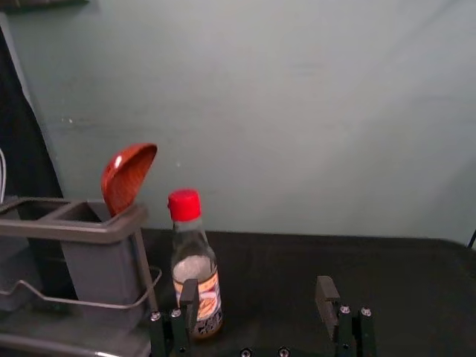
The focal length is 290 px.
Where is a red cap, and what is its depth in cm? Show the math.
Location: (184, 201)
Edges: (168, 205), (200, 205)
Size in pixels = 200 - 168 = 32 px
Real size ≈ 3.3 cm
Distance from the camera = focal length × real size / size in pixels = 290 × 3.3 / 32 = 29.9 cm
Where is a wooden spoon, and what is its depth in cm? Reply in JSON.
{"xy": [126, 170], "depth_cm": 26.7}
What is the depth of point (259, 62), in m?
0.71
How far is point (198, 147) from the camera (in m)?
0.82
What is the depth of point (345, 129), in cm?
73.8
